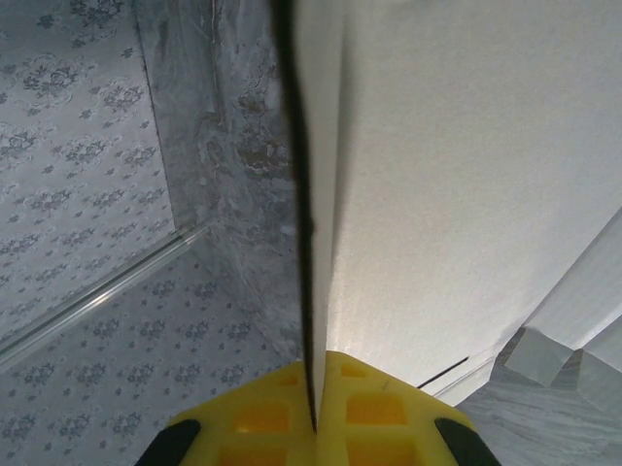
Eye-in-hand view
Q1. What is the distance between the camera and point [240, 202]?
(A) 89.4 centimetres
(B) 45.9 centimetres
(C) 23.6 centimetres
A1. (B) 45.9 centimetres

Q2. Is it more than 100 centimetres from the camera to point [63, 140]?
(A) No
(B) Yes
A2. (A) No

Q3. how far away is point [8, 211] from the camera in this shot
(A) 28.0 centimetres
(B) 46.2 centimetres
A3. (B) 46.2 centimetres

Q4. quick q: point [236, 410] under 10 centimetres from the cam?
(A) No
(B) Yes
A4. (B) Yes

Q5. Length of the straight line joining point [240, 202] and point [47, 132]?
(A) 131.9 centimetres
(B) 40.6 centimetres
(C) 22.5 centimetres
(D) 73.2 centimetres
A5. (C) 22.5 centimetres

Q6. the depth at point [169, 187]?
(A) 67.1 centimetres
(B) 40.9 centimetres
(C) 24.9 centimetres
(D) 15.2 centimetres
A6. (A) 67.1 centimetres

